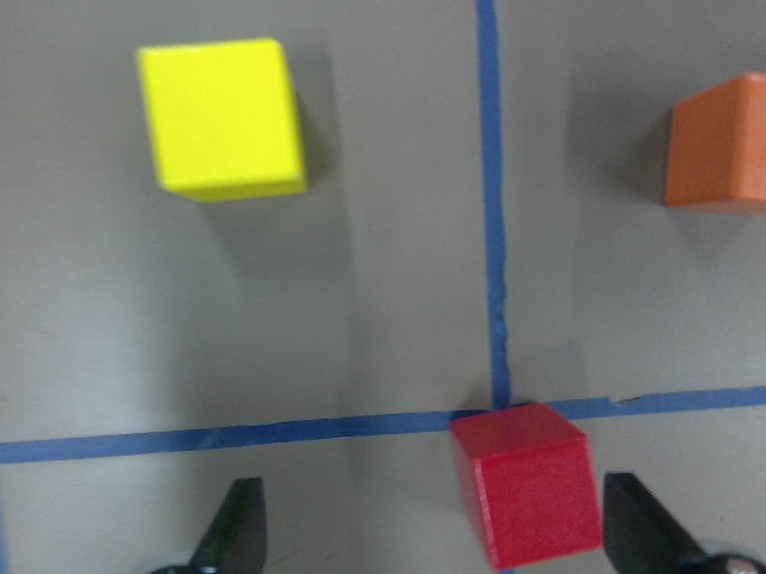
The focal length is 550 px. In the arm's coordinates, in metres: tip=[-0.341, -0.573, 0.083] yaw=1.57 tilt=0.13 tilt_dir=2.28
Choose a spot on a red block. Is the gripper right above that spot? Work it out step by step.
Red block: at (524, 465)
Going straight down, the gripper lands at: (393, 405)
Gap right in the picture ≈ 0.047 m
Gap up in the picture ≈ -0.015 m
Picture right, in the arm's axes = (cos(yaw), sin(yaw)) = (cos(1.57), sin(1.57)) = (0.001, 1.000)
Picture up, in the arm's axes = (-sin(yaw), cos(yaw)) = (-1.000, 0.001)
Move = gap right × picture right + gap up × picture up = 0.047 × (0.001, 1.000) + (-0.015) × (-1.000, 0.001) = (0.015, 0.047) m
Goal = tip + move = (-0.341, -0.573) + (0.015, 0.047) = (-0.326, -0.526) m
Distance to move = √(0.015² + 0.047²) = 0.049 m
Lined up (within 0.02 m)? 0.049 ≥ 0.02, so no
